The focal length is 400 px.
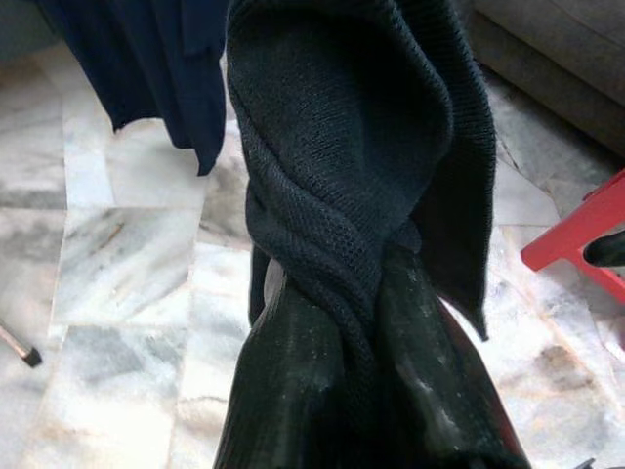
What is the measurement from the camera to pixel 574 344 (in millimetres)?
840

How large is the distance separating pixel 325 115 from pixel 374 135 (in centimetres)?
1.2

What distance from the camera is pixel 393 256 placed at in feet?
0.229

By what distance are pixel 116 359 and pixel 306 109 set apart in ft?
2.867

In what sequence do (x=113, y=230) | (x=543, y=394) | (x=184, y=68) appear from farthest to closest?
(x=113, y=230) > (x=543, y=394) > (x=184, y=68)

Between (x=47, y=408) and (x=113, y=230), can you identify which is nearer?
(x=47, y=408)

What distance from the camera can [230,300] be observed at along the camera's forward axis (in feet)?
2.821

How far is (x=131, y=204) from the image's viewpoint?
97.9 centimetres

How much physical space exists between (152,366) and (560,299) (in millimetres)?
900

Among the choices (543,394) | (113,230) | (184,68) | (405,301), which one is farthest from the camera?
(113,230)

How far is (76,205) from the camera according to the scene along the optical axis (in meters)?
0.975

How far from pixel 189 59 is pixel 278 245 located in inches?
26.20

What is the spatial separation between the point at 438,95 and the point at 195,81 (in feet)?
2.275

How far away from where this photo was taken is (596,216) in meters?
0.794

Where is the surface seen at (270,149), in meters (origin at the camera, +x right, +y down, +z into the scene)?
(-0.009, -0.015, 0.073)

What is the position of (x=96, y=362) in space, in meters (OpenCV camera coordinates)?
(-0.447, 0.262, 0.789)

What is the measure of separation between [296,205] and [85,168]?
115.9 cm

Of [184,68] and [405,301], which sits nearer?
[405,301]

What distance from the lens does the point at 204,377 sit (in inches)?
30.67

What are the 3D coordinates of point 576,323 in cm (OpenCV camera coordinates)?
(57.2, 20.0, 86.3)

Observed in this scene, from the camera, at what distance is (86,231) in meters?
0.940

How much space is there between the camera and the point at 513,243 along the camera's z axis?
0.977 m

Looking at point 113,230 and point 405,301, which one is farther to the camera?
point 113,230
